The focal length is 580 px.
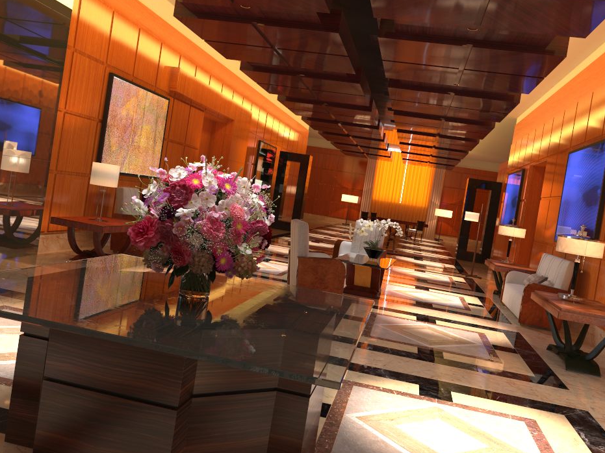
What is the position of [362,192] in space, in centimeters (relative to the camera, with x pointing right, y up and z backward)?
(308, 174, -2929)

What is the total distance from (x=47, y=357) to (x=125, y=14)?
7.54 m

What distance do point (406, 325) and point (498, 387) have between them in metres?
1.92

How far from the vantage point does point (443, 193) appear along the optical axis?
94.1ft

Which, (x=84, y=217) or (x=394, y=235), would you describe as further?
(x=394, y=235)

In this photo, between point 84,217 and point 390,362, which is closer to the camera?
point 390,362

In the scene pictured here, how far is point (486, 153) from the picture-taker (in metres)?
24.8

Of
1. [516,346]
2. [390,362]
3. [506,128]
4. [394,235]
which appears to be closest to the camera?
[390,362]

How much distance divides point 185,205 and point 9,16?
502cm

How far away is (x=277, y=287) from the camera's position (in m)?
3.25

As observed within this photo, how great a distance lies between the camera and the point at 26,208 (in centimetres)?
695

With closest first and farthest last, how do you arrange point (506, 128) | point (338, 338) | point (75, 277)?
point (338, 338) < point (75, 277) < point (506, 128)

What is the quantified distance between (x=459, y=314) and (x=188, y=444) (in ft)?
20.1

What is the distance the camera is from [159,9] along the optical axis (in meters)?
9.51

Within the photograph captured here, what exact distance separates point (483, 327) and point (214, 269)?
17.5 ft

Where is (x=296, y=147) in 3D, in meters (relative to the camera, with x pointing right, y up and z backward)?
(-0.24, 2.94, -21.37)

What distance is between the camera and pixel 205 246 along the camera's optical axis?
239 cm

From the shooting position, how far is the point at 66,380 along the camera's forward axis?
209 centimetres

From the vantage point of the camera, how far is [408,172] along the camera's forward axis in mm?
28947

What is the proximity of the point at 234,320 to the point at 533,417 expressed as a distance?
2.69 metres

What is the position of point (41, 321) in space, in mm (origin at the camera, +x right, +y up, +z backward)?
(-868, -317, -1939)

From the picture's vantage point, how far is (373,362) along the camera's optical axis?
4.78 m

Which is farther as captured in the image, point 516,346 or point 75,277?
point 516,346
